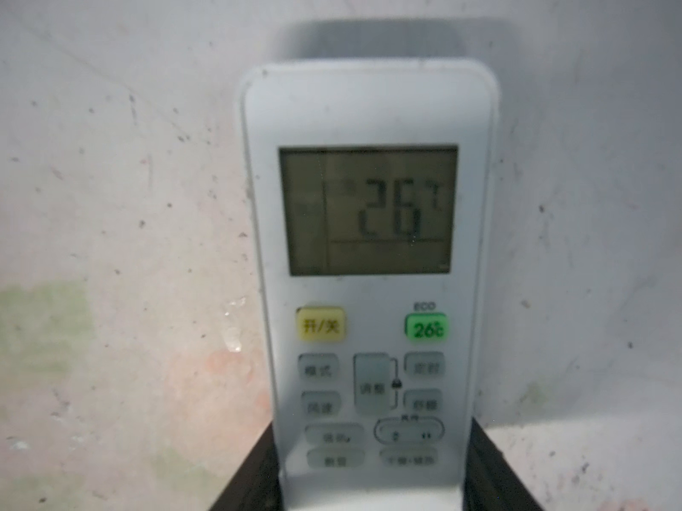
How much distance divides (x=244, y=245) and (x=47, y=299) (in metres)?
0.062

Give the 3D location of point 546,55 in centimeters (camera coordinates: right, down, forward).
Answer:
(5.0, -4.5, 6.7)

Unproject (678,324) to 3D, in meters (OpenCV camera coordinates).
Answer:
(0.105, 0.020, 0.079)

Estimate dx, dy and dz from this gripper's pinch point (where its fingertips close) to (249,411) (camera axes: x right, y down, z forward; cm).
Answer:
(-3.9, -0.5, 0.7)

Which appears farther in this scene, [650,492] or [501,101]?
[650,492]

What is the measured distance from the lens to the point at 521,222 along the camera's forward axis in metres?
0.076

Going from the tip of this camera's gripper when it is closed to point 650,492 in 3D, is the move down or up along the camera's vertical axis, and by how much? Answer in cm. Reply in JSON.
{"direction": "down", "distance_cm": 2.9}

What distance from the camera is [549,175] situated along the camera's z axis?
73 millimetres

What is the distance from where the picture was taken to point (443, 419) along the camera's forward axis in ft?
0.224

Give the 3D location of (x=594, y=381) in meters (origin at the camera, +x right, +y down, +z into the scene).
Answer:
(0.084, 0.039, 0.085)

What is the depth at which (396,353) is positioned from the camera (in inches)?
2.57

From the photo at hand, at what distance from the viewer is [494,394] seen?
0.089 metres

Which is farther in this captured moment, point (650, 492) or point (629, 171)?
point (650, 492)

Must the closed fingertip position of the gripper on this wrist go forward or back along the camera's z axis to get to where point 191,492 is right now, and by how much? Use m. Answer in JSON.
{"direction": "forward", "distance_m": 0.017}

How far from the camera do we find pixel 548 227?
0.076m

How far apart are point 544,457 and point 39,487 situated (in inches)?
7.22

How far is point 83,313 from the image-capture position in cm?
9.5

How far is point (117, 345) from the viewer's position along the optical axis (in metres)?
0.096

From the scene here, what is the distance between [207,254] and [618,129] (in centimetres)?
11.5

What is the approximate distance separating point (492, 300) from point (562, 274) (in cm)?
2.1

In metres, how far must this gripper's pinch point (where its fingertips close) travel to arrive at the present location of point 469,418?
0.037

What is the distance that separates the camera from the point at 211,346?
0.094 m

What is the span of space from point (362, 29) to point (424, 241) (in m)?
0.050

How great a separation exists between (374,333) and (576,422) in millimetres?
86
